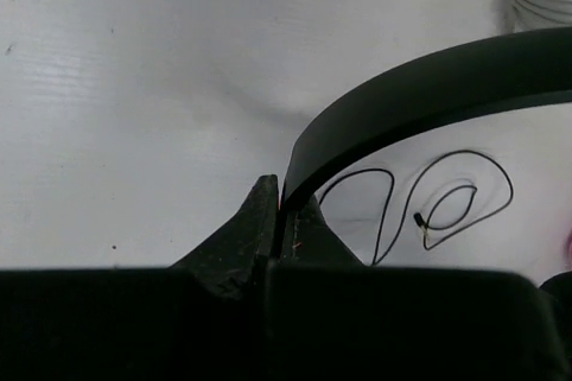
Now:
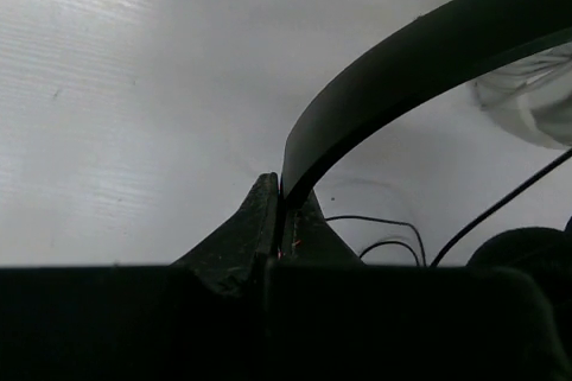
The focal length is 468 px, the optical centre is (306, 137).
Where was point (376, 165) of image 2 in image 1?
hidden
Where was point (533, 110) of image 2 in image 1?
hidden
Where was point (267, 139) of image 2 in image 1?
[274, 88]
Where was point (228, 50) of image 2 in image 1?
out of view
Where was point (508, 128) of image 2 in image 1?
hidden
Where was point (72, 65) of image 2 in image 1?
[26, 9]
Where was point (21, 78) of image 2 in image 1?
out of view
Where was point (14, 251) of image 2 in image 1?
out of view
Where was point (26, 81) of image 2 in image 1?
out of view
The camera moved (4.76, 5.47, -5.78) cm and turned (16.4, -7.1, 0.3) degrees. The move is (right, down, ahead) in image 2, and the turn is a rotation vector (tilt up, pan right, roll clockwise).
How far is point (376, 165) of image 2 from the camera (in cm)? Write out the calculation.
In image 1: hidden, so can't triangulate
Depth by eye ≈ 39.7 cm
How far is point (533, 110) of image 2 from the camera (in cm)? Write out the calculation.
In image 1: hidden, so can't triangulate
Depth by eye ≈ 41.5 cm
